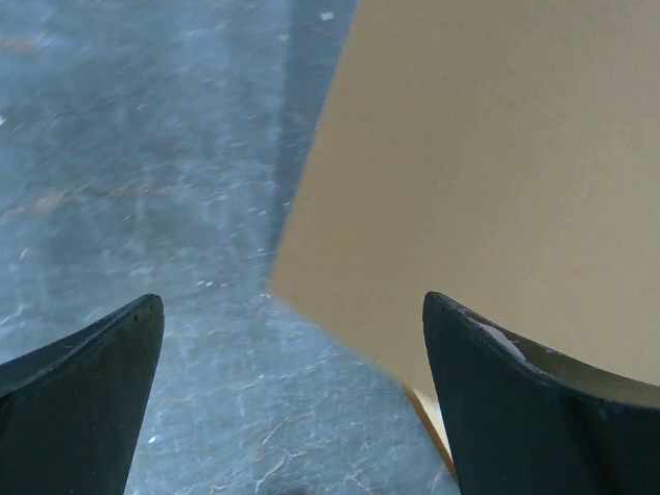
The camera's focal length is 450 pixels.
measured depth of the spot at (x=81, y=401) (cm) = 8.9
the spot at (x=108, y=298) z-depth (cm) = 31.8
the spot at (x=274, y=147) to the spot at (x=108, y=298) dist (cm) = 18.5
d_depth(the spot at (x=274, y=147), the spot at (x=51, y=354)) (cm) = 30.5
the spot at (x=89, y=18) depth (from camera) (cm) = 29.3
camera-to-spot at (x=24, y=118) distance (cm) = 27.4
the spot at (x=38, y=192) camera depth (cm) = 28.3
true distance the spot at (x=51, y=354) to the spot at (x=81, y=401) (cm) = 1.2
